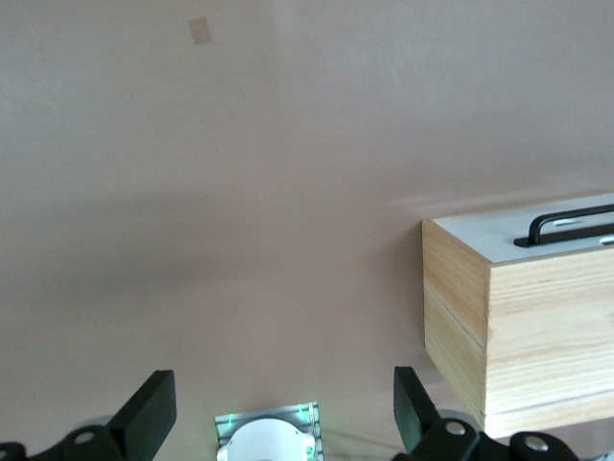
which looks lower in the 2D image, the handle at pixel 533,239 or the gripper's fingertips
the gripper's fingertips
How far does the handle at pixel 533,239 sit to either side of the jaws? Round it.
11 inches right
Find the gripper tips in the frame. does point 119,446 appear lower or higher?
lower
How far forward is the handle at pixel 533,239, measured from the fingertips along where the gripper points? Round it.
12 inches
